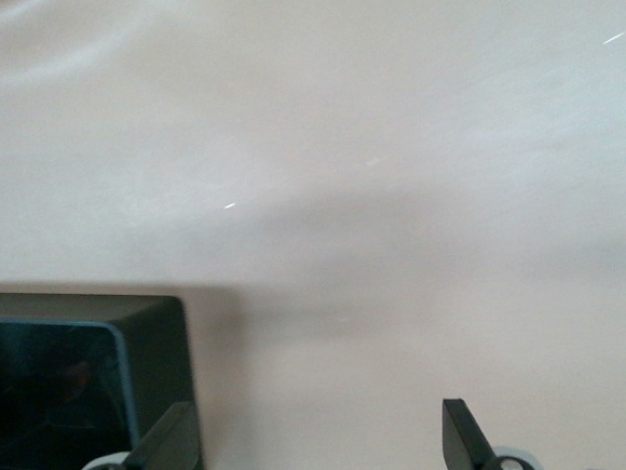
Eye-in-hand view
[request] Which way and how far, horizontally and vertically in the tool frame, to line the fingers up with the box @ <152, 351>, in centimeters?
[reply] In the tool frame, pointing the fingers straight at the box @ <152, 351> calls for a shift of 15.7 centimeters left and 4.6 centimeters down.
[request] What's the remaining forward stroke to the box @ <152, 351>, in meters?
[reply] The fingertips would come level with the box @ <152, 351> after a forward move of 0.193 meters.
